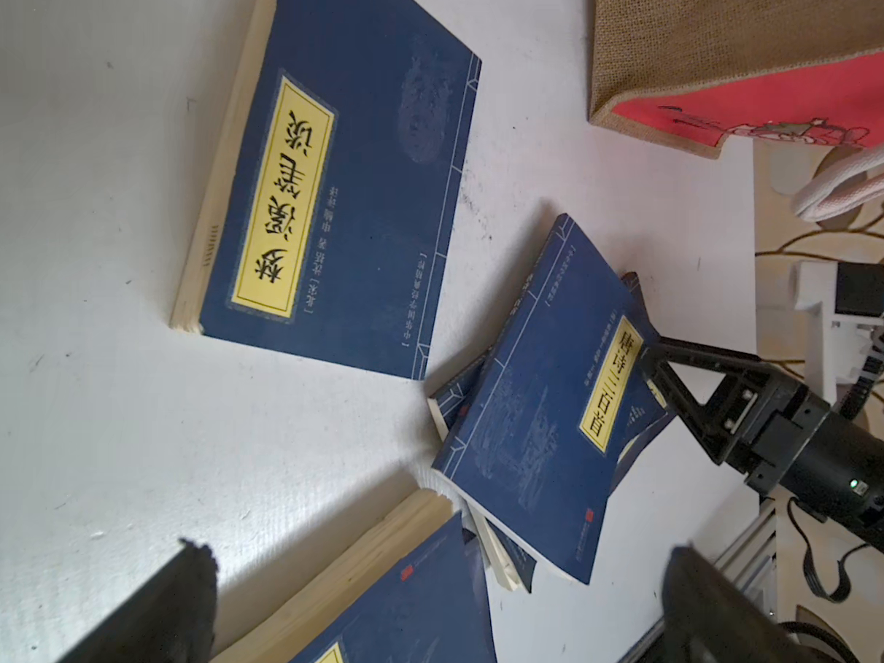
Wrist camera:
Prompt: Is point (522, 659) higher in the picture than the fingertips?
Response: No.

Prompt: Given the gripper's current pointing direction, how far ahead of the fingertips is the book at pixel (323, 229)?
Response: 15.2 centimetres.

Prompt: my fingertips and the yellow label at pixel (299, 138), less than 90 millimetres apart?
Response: No.

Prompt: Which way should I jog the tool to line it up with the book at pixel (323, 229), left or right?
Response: Left.

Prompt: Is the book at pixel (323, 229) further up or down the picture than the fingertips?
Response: Up.

